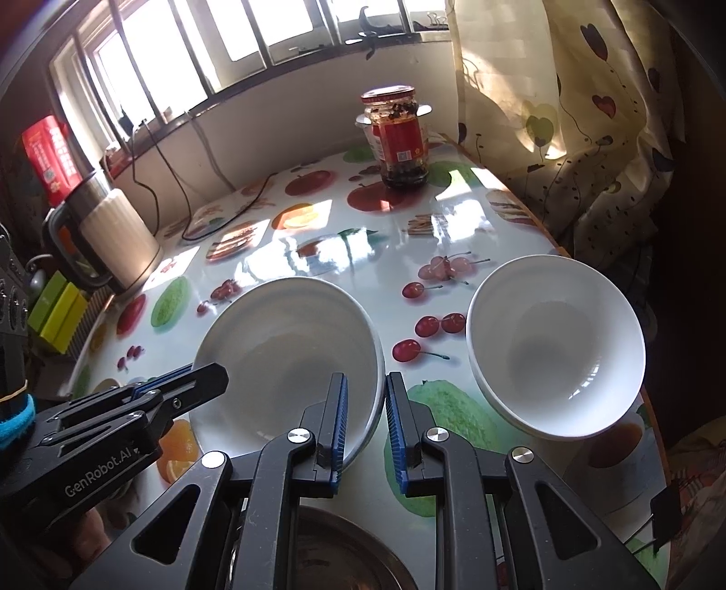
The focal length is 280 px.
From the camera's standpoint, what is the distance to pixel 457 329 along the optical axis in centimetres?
20.1

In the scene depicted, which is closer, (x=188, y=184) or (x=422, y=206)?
(x=422, y=206)

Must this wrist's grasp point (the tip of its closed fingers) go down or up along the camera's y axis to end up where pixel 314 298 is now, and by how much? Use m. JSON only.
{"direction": "up", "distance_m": 0.042}

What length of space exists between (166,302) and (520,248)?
44.9 centimetres

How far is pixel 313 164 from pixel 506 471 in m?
0.560

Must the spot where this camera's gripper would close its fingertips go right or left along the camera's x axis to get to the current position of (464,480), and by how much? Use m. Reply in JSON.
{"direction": "right", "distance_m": 0.024}

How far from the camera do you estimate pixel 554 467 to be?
0.122m

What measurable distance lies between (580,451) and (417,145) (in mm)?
349

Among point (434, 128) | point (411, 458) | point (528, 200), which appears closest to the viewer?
point (411, 458)

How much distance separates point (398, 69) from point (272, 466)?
1.996 feet

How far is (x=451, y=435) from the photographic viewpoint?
0.077 metres

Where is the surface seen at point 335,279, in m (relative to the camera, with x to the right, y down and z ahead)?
(-0.026, -0.028, 0.268)

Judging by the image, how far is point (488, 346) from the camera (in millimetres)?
143

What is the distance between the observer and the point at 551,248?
0.221m

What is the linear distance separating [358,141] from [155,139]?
1.569ft

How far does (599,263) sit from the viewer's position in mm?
341

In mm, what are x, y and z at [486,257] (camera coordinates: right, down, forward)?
(114, -47, 236)

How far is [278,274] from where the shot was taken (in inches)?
11.64

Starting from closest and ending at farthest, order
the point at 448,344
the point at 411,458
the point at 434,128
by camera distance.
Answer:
1. the point at 411,458
2. the point at 448,344
3. the point at 434,128

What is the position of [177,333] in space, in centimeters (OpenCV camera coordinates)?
(-22.3, 3.0, 28.3)

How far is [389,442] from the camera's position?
0.164m

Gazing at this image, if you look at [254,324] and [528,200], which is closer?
[254,324]

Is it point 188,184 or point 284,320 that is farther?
point 188,184

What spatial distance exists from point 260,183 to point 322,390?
1.656 feet

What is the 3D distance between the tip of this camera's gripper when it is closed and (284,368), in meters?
0.058

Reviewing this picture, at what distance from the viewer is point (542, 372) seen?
0.153 metres

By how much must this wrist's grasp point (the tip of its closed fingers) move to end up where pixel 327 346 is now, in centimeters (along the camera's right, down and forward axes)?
(-2.0, -1.6, 2.4)
